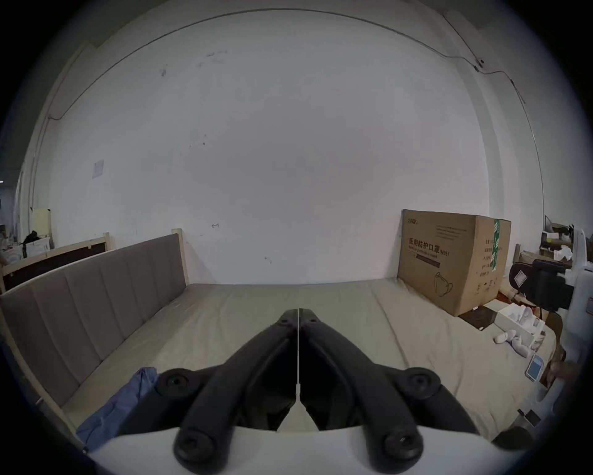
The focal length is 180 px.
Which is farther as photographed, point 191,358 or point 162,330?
point 162,330

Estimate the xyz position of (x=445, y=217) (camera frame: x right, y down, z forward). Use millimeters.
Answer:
(779, -109, 700)

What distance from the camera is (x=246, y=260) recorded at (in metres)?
1.087

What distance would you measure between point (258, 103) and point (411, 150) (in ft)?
3.713

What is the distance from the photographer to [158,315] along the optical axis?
63.9cm

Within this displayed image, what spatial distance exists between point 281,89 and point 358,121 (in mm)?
564

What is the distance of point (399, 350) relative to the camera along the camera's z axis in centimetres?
46.8

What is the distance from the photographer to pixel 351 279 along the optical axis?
115.0cm

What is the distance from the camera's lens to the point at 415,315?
65.6 cm

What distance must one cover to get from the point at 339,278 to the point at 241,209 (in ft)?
2.550

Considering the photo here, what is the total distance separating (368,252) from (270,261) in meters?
0.662

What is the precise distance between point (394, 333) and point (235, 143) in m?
1.304

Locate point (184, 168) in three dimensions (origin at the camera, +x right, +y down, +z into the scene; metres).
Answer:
(-0.747, -0.468, 0.958)

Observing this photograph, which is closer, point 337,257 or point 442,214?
point 442,214

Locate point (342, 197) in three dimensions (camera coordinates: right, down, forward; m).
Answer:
(0.286, -0.258, 1.060)

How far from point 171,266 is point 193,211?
0.374m

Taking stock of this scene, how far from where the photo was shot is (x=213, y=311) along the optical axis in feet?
2.477

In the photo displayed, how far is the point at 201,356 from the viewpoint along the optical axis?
1.499 feet

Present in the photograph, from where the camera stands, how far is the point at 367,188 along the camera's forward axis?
1.060 metres

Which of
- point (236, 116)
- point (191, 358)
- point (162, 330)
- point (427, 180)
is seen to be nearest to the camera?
point (191, 358)

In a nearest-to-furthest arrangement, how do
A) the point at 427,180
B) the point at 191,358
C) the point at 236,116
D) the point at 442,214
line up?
the point at 191,358 → the point at 442,214 → the point at 236,116 → the point at 427,180

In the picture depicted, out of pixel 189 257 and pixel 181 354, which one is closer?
pixel 181 354

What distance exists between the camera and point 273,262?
1099mm
